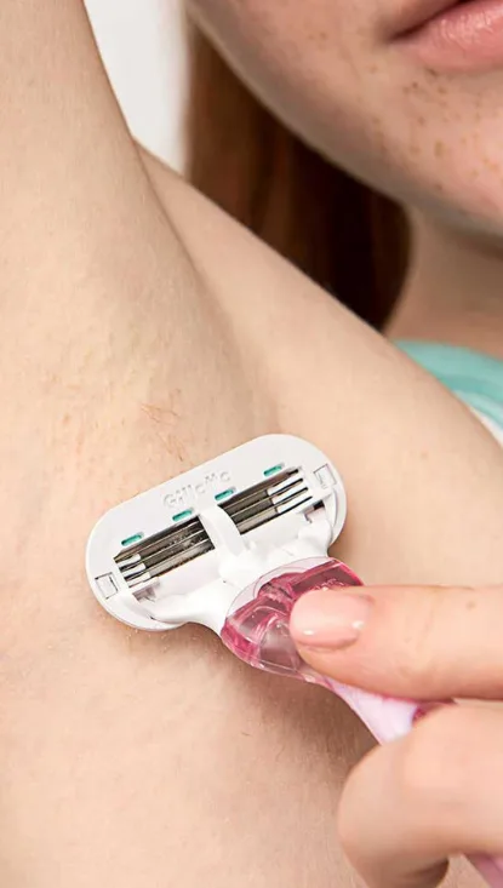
The estimated length of the white plastic razor frame seen at column 215, row 532 is 4.8 cm.
